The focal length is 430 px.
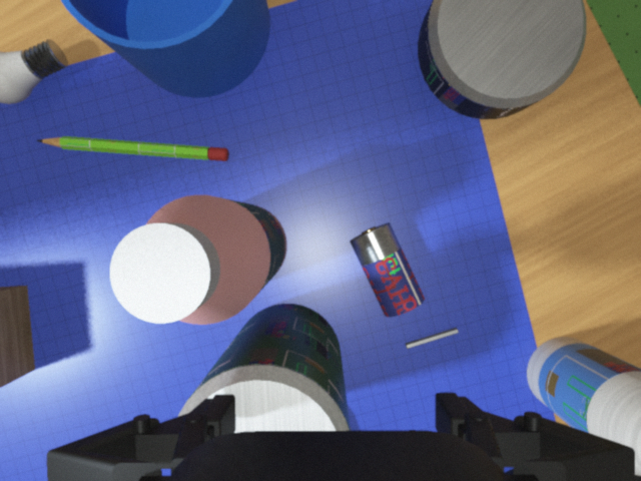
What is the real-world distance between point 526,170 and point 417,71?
9.1cm

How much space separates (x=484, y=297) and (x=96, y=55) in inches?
11.13

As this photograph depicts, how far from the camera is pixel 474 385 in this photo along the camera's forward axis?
27.3 centimetres

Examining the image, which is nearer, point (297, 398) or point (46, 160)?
point (297, 398)

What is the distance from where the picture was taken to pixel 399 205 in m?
0.268

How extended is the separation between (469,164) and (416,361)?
0.127 m

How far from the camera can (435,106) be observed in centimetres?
26.5

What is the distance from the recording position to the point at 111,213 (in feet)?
0.886

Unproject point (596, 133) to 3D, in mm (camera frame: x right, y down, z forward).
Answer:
(170, -66, 266)

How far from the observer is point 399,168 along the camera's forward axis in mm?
267

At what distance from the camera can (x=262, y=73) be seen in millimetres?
265

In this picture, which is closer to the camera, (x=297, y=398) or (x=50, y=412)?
(x=297, y=398)

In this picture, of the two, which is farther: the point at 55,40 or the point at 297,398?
the point at 55,40

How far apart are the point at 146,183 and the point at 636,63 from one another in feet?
4.135

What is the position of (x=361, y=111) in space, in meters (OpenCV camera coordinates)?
(0.025, -0.079, 0.266)

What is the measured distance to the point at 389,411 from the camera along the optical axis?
274mm

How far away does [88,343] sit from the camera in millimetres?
274
